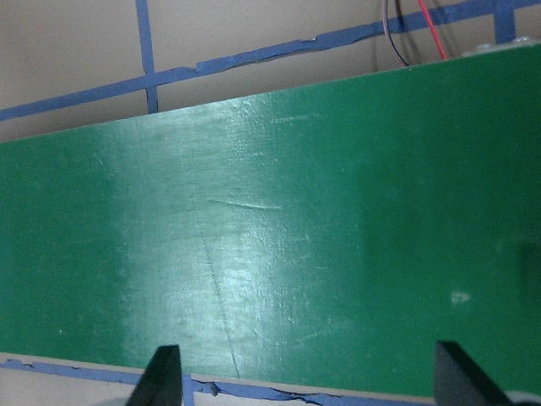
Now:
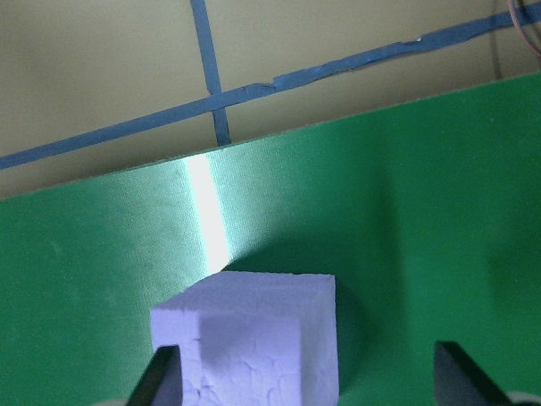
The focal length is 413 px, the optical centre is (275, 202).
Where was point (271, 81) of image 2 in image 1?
[194, 66]
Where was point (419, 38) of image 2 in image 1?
[314, 38]
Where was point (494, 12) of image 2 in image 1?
[376, 20]
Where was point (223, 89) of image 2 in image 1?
[156, 70]
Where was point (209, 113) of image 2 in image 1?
[143, 90]
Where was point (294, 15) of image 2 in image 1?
[216, 9]
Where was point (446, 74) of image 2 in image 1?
[334, 72]
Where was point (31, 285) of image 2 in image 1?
out of view
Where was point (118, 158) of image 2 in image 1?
[69, 124]
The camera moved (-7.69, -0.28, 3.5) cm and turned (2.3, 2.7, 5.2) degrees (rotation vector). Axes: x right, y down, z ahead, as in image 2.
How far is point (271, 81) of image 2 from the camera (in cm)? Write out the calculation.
Same point in image 1: (194, 66)
Lens distortion: small
Corrected for the turn = (194, 66) rotated by (-2.3, -2.7, -5.2) degrees = (163, 91)
Parallax in x = 163 - 271 = -108 px
Pixels from centre = 163 - 275 = -112 px
Depth = (focal length * move right - pixels from centre * move ahead) / parallax = (413 * (-7.69) - (-112) * 3.5) / (-108) = (-3175.97 - (-392)) / (-108) = -2783.97 / (-108) = 25.8 cm
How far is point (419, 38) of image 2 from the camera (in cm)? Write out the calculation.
Same point in image 1: (314, 38)
Lens distortion: small
Corrected for the turn = (314, 38) rotated by (-2.3, -2.7, -5.2) degrees = (280, 55)
Parallax in x = 280 - 419 = -139 px
Pixels from centre = 280 - 275 = 5 px
Depth = (focal length * move right - pixels from centre * move ahead) / parallax = (413 * (-7.69) - 5 * 3.5) / (-139) = (-3175.97 - 17.5) / (-139) = -3193.47 / (-139) = 23.0 cm
